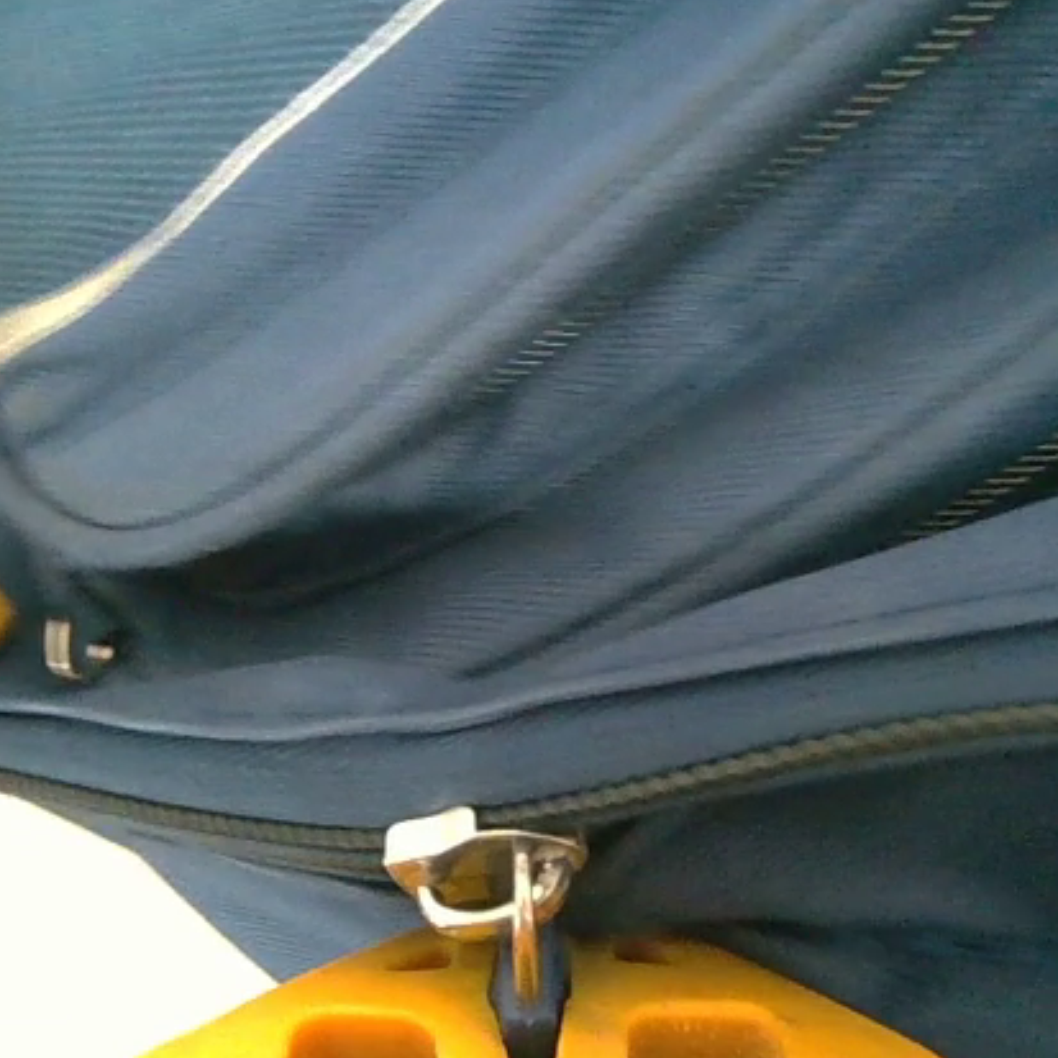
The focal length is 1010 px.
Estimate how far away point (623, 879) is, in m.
0.082
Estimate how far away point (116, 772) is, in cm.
9.3
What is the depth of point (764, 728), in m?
0.070
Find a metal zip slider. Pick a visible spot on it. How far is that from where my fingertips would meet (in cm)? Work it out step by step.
Where the fingertips would meet: at (544, 957), depth ≈ 9.4 cm
Metal zip slider: at (482, 882), depth ≈ 7.6 cm
Forward = object depth - fingertip depth = 7.6 - 9.4 = -1.8 cm
Right of the fingertips ≈ -0.5 cm
Down from the fingertips ≈ -1.2 cm
Straight-line distance = √(forward² + right² + down²) = √((-1.8)² + (-0.5)² + (-1.2)²) = 2.2 cm
